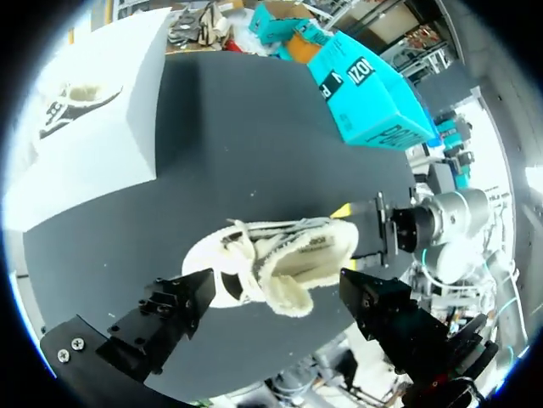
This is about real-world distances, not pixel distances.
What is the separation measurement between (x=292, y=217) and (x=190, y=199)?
160mm

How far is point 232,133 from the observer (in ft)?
0.89

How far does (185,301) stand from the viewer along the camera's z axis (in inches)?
2.74

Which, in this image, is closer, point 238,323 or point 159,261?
point 159,261

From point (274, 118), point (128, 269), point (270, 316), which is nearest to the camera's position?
point (128, 269)

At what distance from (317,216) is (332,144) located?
17.2 centimetres

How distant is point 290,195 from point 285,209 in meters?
0.03

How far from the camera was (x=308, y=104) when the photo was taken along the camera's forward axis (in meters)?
0.36

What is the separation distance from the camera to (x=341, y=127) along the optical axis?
0.37m

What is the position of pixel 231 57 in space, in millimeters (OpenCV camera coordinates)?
(-105, -355, 299)

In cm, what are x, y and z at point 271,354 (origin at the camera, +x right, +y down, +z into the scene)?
(-0.7, 24.6, 23.2)

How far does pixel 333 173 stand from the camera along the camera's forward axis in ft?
1.16

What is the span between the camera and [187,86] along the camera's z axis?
0.809ft

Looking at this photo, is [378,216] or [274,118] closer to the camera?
[378,216]

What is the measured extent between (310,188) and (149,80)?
30.9cm

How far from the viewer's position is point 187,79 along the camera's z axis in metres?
0.25

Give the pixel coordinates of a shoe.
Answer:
[72,101]

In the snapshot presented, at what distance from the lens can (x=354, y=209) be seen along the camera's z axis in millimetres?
275
